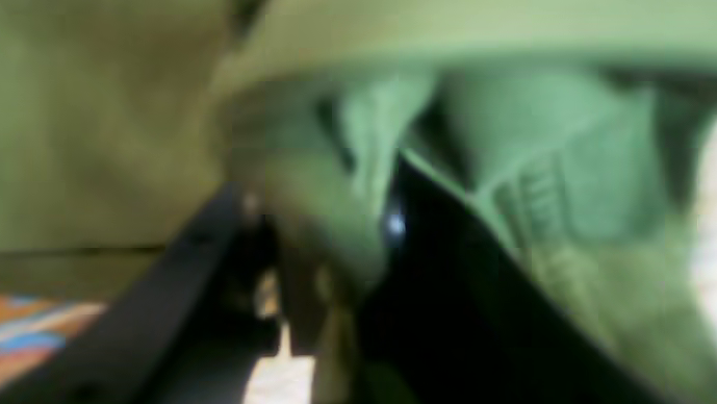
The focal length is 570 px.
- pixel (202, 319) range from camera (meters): 0.070
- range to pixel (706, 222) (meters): 0.186
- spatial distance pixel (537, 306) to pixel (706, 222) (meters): 0.143
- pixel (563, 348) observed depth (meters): 0.066
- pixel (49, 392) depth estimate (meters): 0.056
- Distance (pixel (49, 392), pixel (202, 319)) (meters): 0.019
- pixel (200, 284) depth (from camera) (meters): 0.074
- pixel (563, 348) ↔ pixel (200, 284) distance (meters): 0.045
